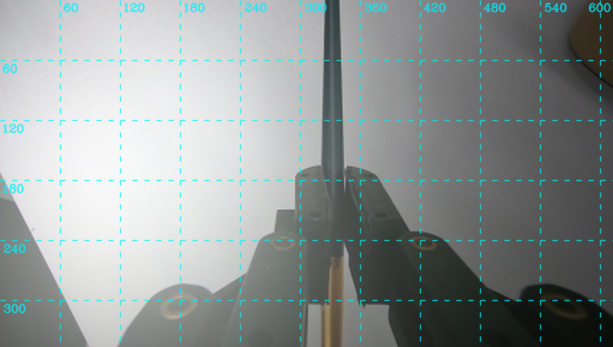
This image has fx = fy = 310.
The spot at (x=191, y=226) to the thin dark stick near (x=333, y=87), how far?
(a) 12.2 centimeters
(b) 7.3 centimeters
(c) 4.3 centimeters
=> (a) 12.2 centimeters
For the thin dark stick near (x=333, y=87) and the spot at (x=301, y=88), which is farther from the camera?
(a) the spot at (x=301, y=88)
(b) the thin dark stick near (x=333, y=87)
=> (a) the spot at (x=301, y=88)
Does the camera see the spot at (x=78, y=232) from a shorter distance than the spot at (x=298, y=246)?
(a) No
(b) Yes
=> (a) No
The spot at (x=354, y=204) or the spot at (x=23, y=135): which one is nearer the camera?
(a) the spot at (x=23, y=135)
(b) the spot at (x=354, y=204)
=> (b) the spot at (x=354, y=204)
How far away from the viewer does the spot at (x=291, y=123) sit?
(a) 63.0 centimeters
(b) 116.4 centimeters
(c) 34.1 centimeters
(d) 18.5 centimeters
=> (d) 18.5 centimeters
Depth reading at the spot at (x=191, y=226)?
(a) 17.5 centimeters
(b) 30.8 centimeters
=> (a) 17.5 centimeters
